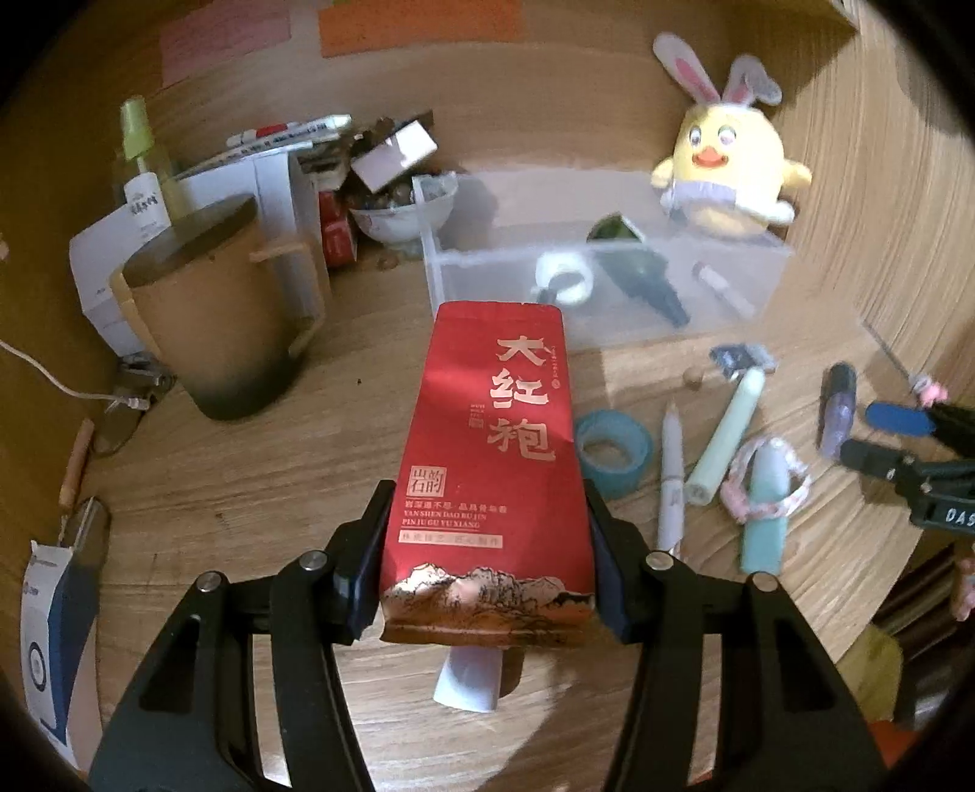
Gust hitting the yellow chick plush on its centre-facing side: would it move right or left in the photo? Return JSON. Answer: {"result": "right"}
With x increasing to the right across the image, is the x-coordinate of the yellow chick plush greater than that of the red tea pouch? Return JSON. Answer: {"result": "yes"}
